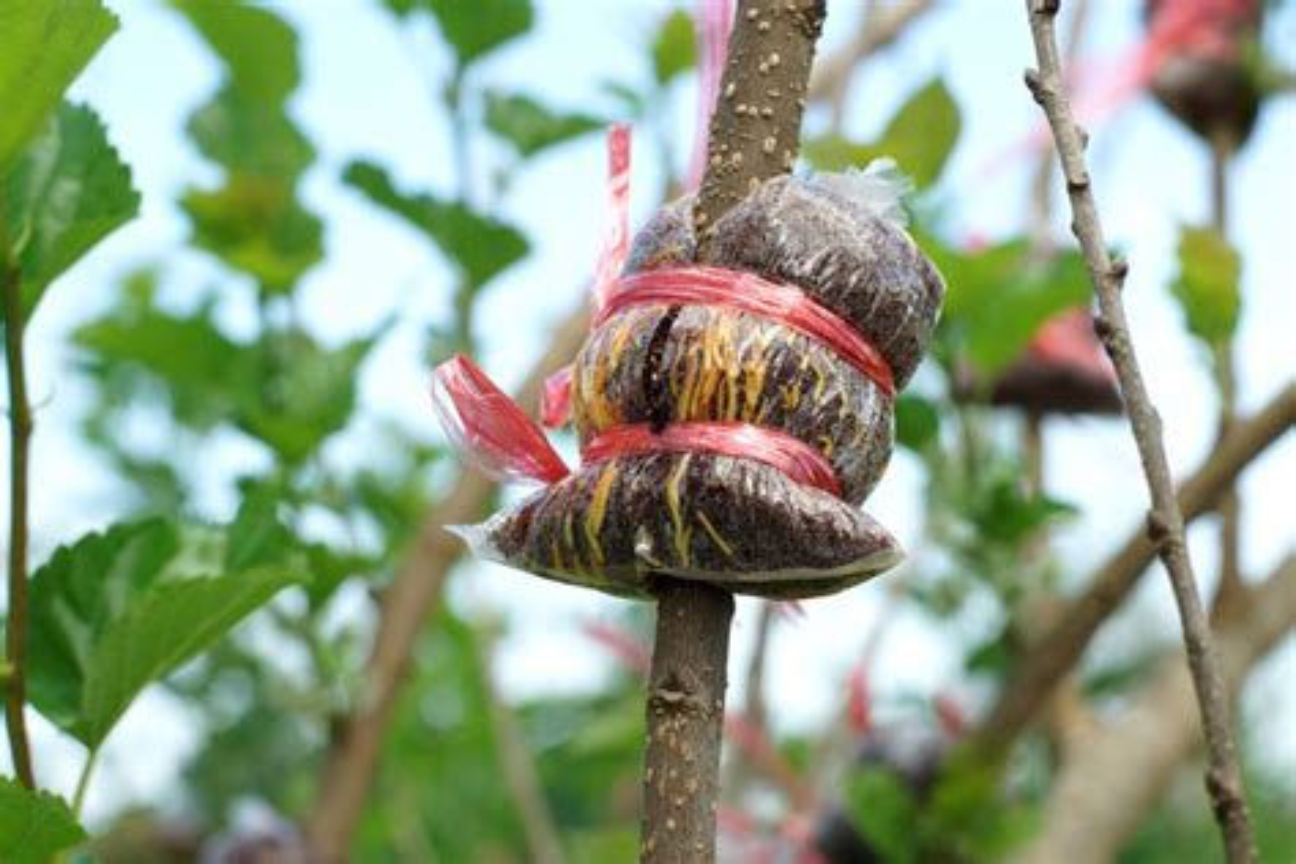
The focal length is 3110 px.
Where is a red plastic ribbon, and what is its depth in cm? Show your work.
Position in the image: (537, 460)
Opposite edges: (438, 411), (832, 471)
Size in pixels = √((832 − 438)² + (471 − 411)²) = 399 px
Real size ≈ 9.7 cm
Distance from the camera = focal length × real size / size in pixels = 3110 × 9.7 / 399 = 75.6 cm
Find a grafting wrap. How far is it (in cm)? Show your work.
Position in the image: (717, 403)
Opposite edges: (520, 567), (909, 244)
Size in pixels = √((909 − 520)² + (567 − 244)²) = 506 px
Real size ≈ 11.6 cm
Distance from the camera = focal length × real size / size in pixels = 3110 × 11.6 / 506 = 71.3 cm
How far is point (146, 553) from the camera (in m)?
0.895
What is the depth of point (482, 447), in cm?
76.9
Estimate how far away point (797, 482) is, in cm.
70.4
